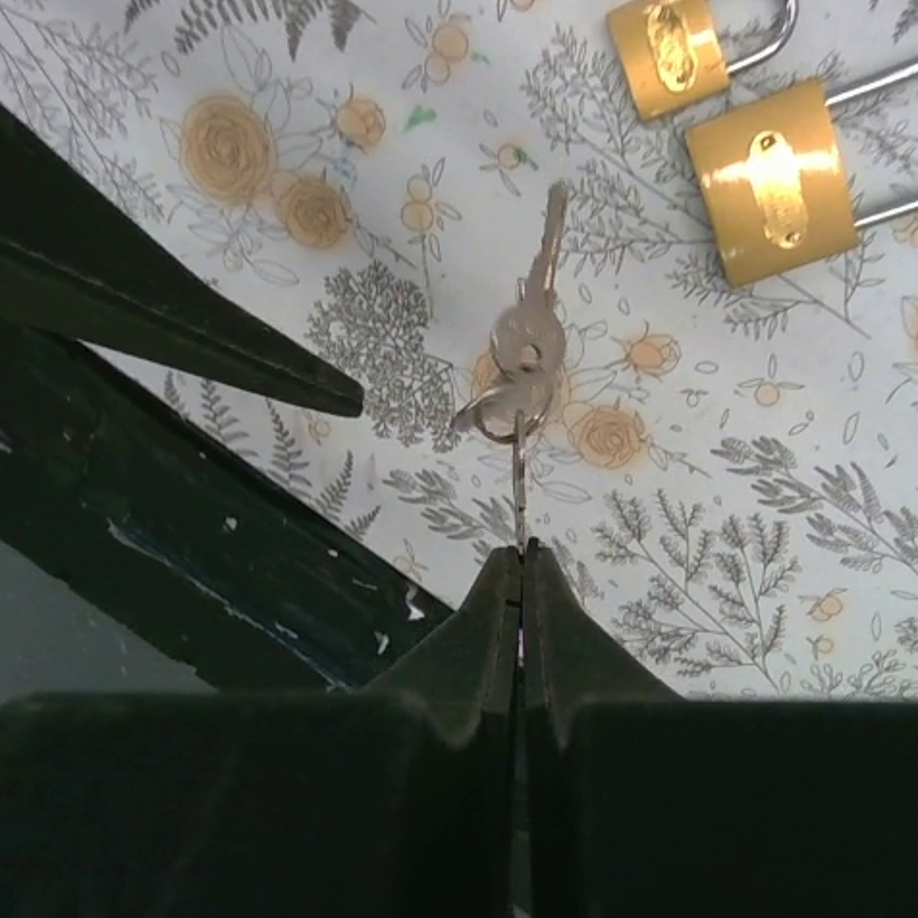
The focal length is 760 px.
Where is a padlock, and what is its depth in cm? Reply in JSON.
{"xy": [768, 164], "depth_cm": 24.8}
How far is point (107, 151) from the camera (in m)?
0.302
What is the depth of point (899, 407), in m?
0.285
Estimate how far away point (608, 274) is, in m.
0.286
